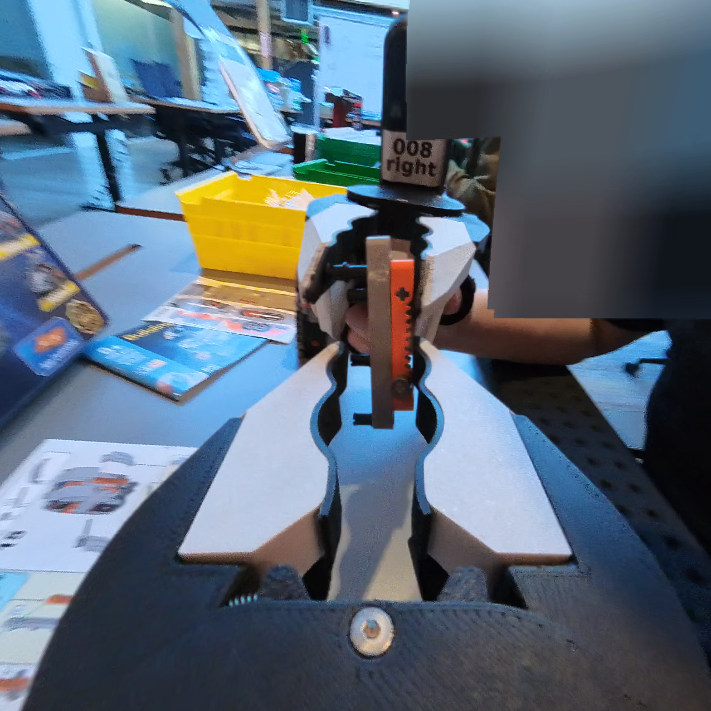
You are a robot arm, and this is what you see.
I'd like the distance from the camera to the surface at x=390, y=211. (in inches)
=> Approximately 8.4 in
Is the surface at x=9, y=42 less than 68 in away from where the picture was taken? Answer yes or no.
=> No
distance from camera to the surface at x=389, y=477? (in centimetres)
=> Approximately 27.2 cm
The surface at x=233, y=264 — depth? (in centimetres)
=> Approximately 56.5 cm
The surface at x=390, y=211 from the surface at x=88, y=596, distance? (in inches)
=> Approximately 8.1 in
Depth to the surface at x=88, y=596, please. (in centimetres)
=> Approximately 5.9 cm
